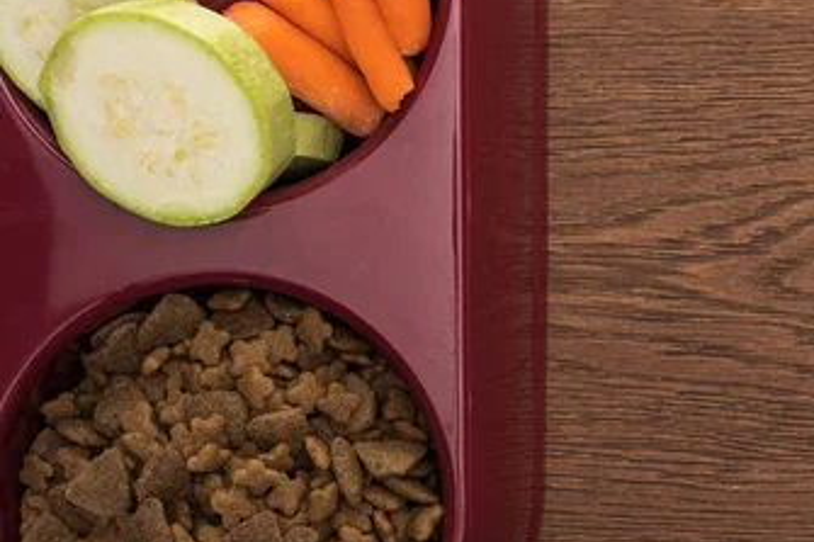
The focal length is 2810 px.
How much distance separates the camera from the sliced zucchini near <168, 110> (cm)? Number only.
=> 69
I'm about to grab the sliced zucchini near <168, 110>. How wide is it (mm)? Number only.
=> 63
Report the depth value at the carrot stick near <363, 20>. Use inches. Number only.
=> 28
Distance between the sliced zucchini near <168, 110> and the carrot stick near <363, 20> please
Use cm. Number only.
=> 6
